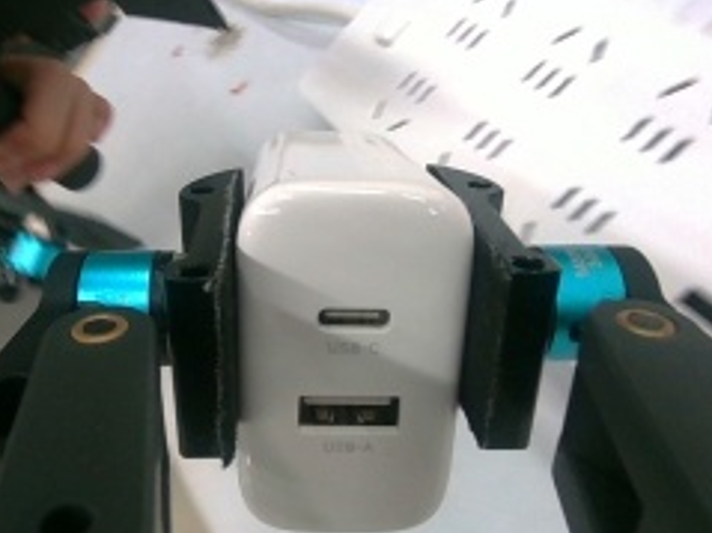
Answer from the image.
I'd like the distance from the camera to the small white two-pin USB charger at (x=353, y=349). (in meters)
around 0.098 meters
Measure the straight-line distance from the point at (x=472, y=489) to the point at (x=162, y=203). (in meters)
around 0.239 meters
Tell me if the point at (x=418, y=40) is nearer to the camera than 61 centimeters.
yes
